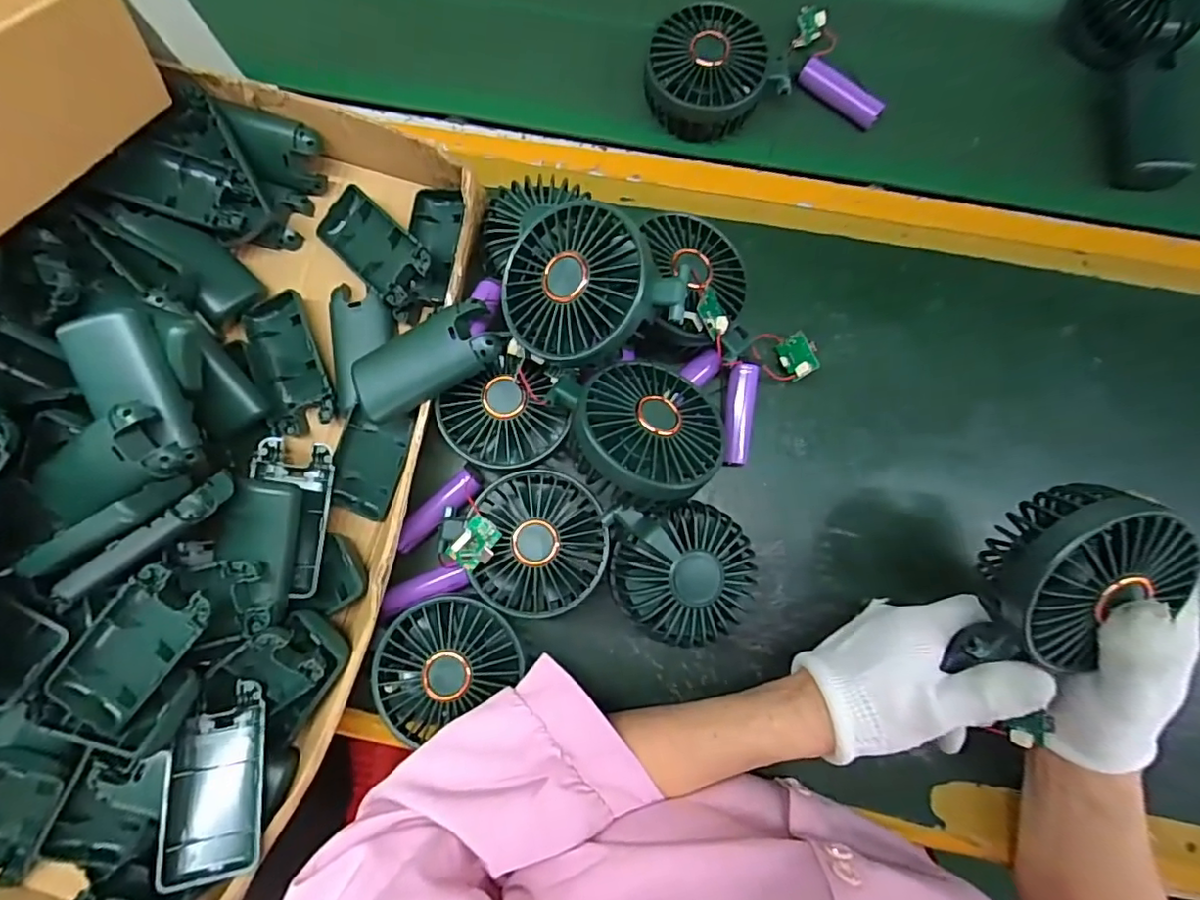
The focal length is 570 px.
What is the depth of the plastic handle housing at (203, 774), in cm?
31.4
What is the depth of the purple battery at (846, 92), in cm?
42.4
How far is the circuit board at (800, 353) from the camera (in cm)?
38.3
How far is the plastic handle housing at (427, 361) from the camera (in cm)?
33.6
